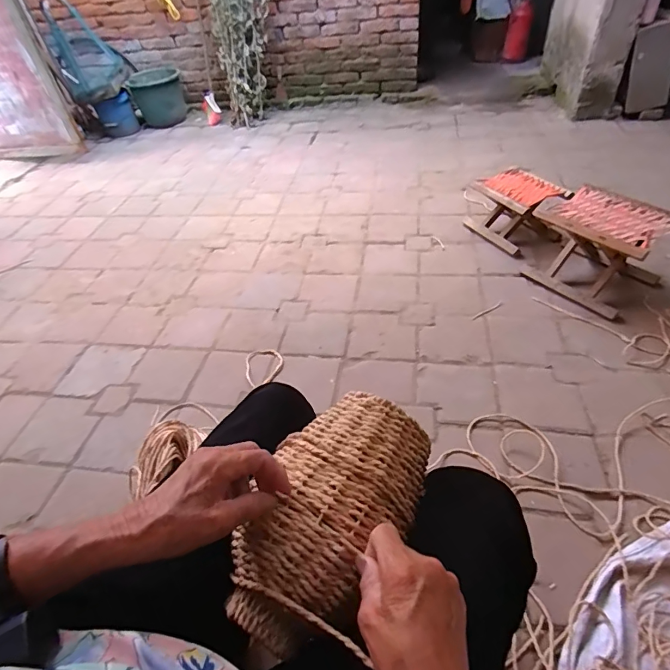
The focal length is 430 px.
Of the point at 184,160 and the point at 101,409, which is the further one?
the point at 184,160

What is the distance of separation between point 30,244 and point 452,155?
2.08m

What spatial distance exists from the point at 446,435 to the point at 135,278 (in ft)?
4.31

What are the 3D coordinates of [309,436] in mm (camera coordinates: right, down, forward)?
(-26, 106, 448)

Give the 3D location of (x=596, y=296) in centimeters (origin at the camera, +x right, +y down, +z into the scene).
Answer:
(80.7, -11.8, 132.4)

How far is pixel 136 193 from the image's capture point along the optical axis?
7.382ft

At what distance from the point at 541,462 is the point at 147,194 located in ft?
7.12

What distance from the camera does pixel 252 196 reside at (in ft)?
6.81

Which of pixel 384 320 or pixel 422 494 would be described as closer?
pixel 422 494

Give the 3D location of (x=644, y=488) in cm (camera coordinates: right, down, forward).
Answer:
(66.1, 32.9, 91.9)

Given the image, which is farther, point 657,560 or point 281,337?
point 281,337

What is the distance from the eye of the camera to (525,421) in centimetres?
103.7

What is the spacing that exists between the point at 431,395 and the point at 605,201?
33.43 inches

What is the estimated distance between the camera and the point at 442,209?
6.015 ft

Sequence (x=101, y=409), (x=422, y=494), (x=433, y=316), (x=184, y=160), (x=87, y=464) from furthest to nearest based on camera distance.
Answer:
(x=184, y=160), (x=433, y=316), (x=101, y=409), (x=87, y=464), (x=422, y=494)

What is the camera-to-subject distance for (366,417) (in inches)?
18.00

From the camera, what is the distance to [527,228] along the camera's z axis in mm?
1662

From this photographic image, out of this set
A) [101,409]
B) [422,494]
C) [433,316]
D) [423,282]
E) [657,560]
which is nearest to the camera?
[422,494]

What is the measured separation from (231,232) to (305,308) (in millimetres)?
634

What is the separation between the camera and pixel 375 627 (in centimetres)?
29.5

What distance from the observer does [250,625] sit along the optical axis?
37.5 cm

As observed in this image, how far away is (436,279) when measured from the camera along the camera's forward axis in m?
1.49

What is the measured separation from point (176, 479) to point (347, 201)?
1765 millimetres
